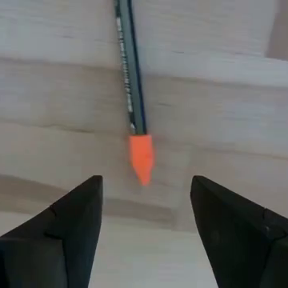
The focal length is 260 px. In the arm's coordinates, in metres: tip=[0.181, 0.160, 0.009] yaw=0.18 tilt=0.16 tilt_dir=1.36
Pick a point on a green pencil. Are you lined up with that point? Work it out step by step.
Green pencil: pixel (128, 73)
Where the gripper would land: (139, 175)
Offset right in the picture ≈ -0.005 m
Offset up in the picture ≈ 0.050 m
Picture right, in the arm's axes = (cos(yaw), sin(yaw)) = (cos(0.18), sin(0.18)) = (0.984, 0.179)
Picture up, in the arm's axes = (-sin(yaw), cos(yaw)) = (-0.179, 0.984)
Move = offset right · picture right + offset up · picture up = -0.005 · (0.984, 0.179) + 0.050 · (-0.179, 0.984) = (-0.014, 0.048) m
New position = tip + move = (0.181, 0.160) + (-0.014, 0.048) = (0.167, 0.208) m
Distance to move = √((-0.014)² + 0.048²) = 0.050 m
Lined up (within 0.02 m)? 0.050 ≥ 0.02, so no
